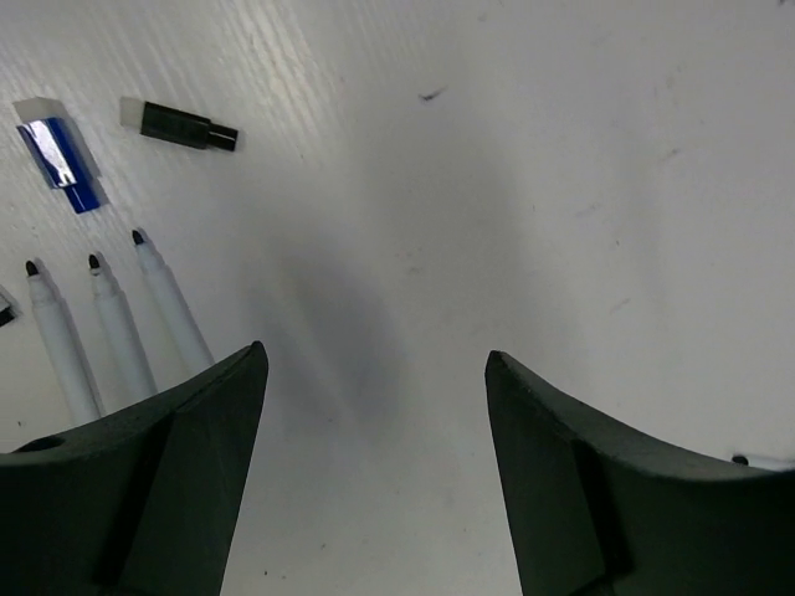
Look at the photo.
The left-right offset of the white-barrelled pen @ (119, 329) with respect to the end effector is one hundred ten millimetres to the left.
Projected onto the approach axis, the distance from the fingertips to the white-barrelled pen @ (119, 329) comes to thirty-six millimetres.
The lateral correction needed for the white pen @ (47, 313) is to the left.
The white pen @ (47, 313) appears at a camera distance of one hundred ninety millimetres.
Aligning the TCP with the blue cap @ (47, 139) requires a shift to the left.
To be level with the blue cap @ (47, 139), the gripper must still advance sixty-seven millimetres.
